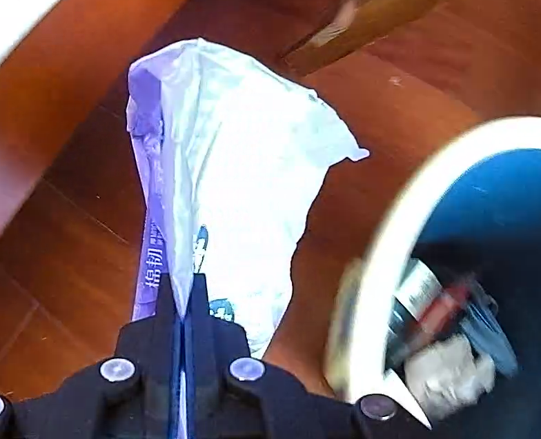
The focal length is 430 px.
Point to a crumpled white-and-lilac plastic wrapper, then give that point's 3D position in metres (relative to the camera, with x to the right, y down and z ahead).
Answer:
[230,177], at (-0.013, -0.014, 0.142)

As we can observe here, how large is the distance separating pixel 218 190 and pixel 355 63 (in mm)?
399

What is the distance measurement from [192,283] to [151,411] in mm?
43

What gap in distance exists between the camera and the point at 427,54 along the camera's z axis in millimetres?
482

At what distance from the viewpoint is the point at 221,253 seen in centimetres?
14.1

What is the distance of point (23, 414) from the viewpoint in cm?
6.3

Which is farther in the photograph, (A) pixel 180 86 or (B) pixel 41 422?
(A) pixel 180 86

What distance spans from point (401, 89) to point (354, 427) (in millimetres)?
463

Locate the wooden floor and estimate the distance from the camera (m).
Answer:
(72, 218), 0.433 m

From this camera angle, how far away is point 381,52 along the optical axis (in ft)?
1.577

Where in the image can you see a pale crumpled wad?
(447, 373)

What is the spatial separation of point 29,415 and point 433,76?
1.710ft

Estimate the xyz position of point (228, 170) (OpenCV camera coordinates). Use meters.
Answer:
(-0.014, -0.016, 0.141)

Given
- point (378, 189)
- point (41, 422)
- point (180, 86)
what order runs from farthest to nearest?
point (378, 189)
point (180, 86)
point (41, 422)

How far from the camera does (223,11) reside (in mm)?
492

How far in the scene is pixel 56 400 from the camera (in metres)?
0.064

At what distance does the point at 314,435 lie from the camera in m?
0.063

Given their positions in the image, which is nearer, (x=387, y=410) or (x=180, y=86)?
(x=387, y=410)

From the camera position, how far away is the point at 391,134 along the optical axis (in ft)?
1.498

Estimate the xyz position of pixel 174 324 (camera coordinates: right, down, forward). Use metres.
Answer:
(-0.023, 0.026, 0.101)
